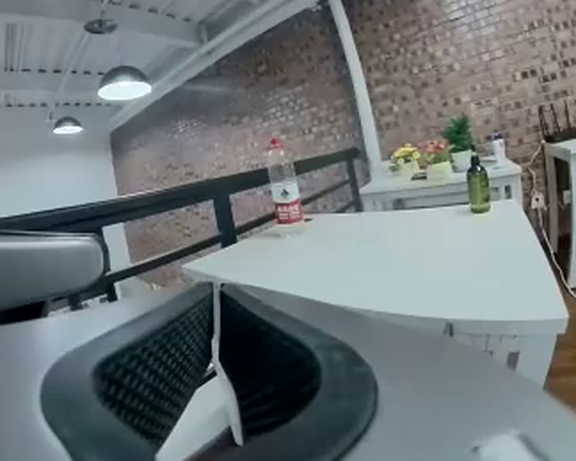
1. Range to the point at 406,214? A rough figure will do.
33 in
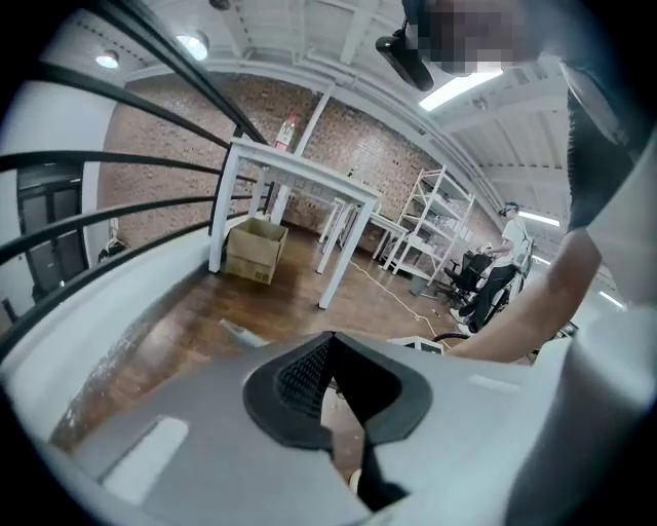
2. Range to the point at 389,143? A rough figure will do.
84 in
